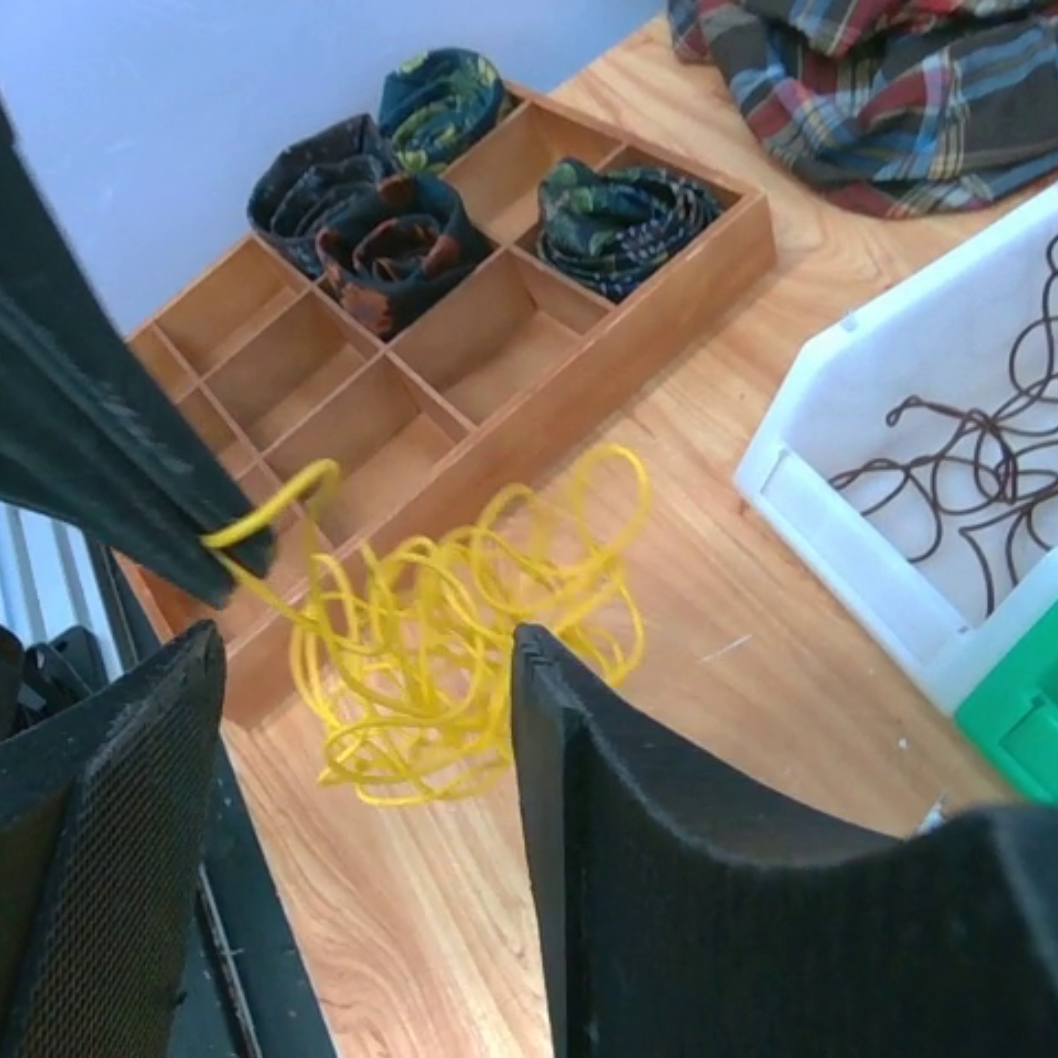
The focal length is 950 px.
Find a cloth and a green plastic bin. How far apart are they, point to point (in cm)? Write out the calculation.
Cloth: at (620, 219), depth ≈ 44.6 cm
Green plastic bin: at (1056, 721), depth ≈ 27.5 cm
Offset in the image plane ≈ 22.1 cm
Depth offset = 44.6 - 27.5 = 17.1 cm
Distance = sqrt(offset in the image plane^2 + depth offset^2) = sqrt(22.1^2 + 17.1^2) = 27.9 cm
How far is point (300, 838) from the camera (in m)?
0.411
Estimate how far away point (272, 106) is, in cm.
59.6
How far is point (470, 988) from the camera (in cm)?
34.9
